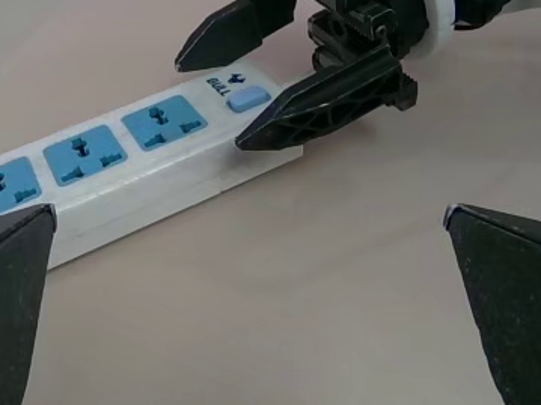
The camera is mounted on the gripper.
**How far into the scene is the spot at x=528, y=404, counting from the camera?
(A) 0.283 metres
(B) 0.086 metres
(C) 0.156 metres
(D) 0.512 metres**
B

**What's the z-distance of the spot at x=205, y=333 from the camera?
(A) 0.254 metres
(B) 0.128 metres**
A

**Nearer to camera: the spot at x=160, y=393, or the spot at x=415, y=145?
(A) the spot at x=160, y=393
(B) the spot at x=415, y=145**
A

**How far is the spot at x=160, y=393 away from the spot at x=130, y=223?
(A) 0.135 metres
(B) 0.085 metres**
B

**whether the spot at x=234, y=256 is farther from the viewer than the spot at x=17, y=70
(A) No
(B) Yes**
A

**What is the distance between the spot at x=415, y=145 and the spot at x=205, y=333, measured point to point?
(A) 0.152 metres
(B) 0.085 metres**
A

**Give me the range from the camera to the spot at x=130, y=223.
(A) 0.531 metres
(B) 0.284 metres**
B

